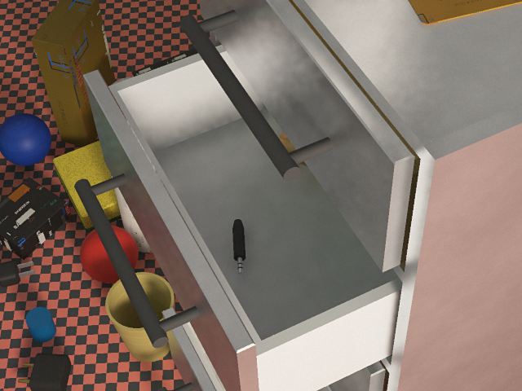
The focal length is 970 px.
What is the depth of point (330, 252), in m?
0.706
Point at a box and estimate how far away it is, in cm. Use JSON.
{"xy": [67, 61], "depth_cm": 112.6}
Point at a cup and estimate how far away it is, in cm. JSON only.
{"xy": [130, 318], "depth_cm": 105.8}
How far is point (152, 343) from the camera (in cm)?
60.7
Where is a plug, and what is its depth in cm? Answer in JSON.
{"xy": [239, 243], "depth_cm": 70.3}
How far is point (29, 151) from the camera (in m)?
1.191
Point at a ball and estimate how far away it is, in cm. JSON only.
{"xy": [24, 139], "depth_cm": 118.5}
